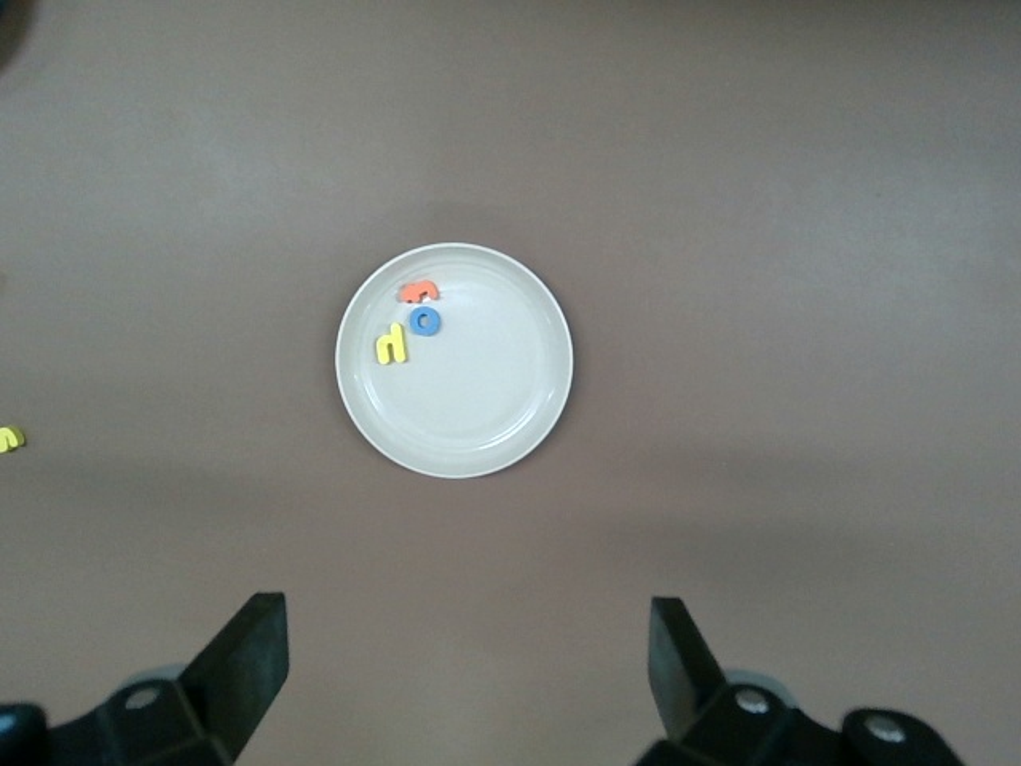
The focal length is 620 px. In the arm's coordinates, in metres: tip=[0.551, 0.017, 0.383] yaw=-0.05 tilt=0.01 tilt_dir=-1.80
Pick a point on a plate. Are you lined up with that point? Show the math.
Plate: at (473, 398)
Spot straight below the gripper: (498, 398)
Error right in the image ~ -0.023 m
Error up in the image ~ 0.001 m
Image right, in the arm's axes = (cos(yaw), sin(yaw)) = (cos(-0.05), sin(-0.05)) = (0.999, -0.050)
Image up, in the arm's axes = (-sin(yaw), cos(yaw)) = (0.050, 0.999)
Move = error right * image right + error up * image up = -0.023 * (0.999, -0.050) + 0.001 * (0.050, 0.999) = (-0.023, 0.002) m
New position = tip + move = (0.551, 0.017) + (-0.023, 0.002) = (0.528, 0.019) m
Length of the move = sqrt((-0.023)**2 + 0.002**2) = 0.023 m
Lined up (within 0.02 m)? 0.023 >= 0.02, so no
